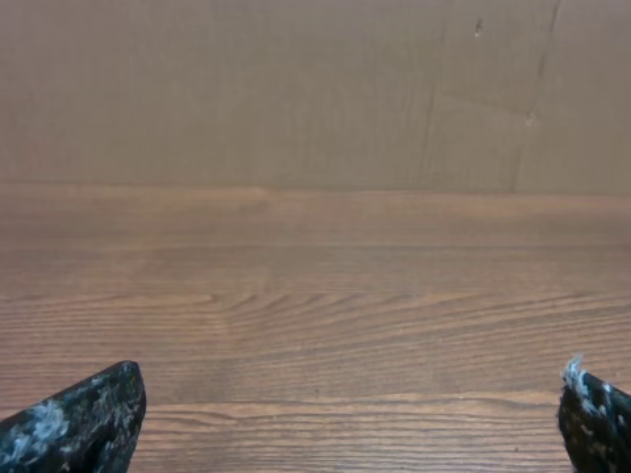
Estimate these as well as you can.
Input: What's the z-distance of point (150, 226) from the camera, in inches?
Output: 20.6 in.
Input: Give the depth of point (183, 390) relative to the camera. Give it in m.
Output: 0.310 m.
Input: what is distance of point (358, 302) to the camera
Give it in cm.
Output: 39.7 cm.
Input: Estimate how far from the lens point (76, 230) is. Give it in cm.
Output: 51.2 cm.
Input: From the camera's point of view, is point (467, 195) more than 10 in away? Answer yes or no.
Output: Yes.
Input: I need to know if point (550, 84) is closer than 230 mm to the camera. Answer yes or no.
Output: No.
